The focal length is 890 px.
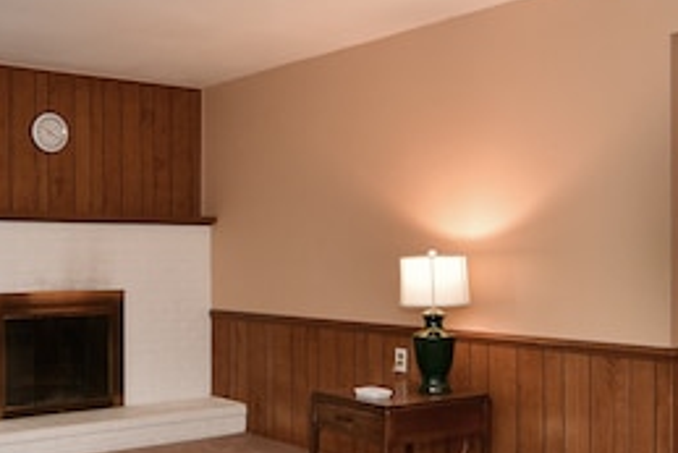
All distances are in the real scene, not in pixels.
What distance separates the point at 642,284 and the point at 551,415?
2.36ft

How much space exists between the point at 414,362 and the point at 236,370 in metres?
1.57

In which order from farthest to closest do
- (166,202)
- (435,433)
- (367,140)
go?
(166,202) > (367,140) > (435,433)

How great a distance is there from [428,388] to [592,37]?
5.58ft

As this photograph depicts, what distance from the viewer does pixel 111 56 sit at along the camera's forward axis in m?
5.25

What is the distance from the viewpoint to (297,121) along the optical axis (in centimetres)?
561

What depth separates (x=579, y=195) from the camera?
422 centimetres

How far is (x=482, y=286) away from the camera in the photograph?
4565 millimetres

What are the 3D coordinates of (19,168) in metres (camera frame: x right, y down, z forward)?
(-2.01, -0.37, 5.39)

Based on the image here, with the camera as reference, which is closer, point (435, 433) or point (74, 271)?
point (435, 433)

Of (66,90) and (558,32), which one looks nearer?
(558,32)

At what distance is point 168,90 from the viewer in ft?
20.3

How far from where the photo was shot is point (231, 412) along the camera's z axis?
5.75 meters

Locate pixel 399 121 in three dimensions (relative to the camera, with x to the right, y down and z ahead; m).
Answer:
(0.29, -0.55, 4.98)

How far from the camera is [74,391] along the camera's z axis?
18.0 ft

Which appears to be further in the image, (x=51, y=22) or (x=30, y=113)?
(x=30, y=113)

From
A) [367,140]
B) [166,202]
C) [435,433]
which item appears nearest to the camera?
[435,433]

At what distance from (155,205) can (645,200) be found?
128 inches

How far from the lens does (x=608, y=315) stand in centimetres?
411

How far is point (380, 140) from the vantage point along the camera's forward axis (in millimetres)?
5074

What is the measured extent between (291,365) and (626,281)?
7.17 feet

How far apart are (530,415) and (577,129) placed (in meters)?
1.31

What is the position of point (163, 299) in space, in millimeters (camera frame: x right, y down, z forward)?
(-1187, 495, 5919)
